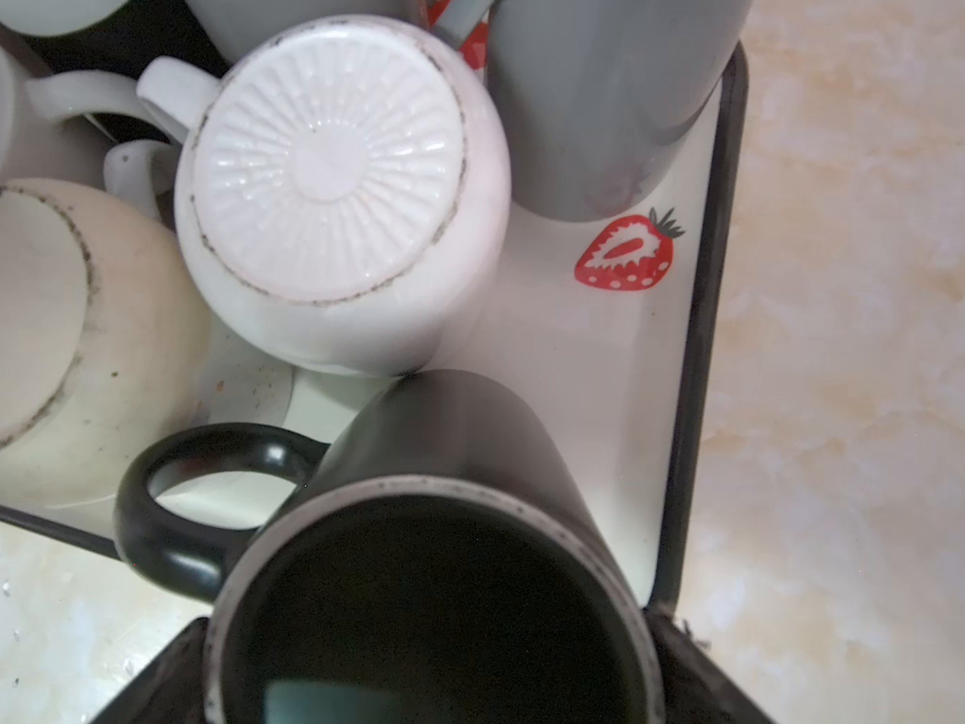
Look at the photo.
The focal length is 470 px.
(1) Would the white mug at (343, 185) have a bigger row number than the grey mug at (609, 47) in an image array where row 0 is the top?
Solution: Yes
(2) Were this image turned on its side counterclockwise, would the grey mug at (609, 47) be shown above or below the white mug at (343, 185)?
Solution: Above
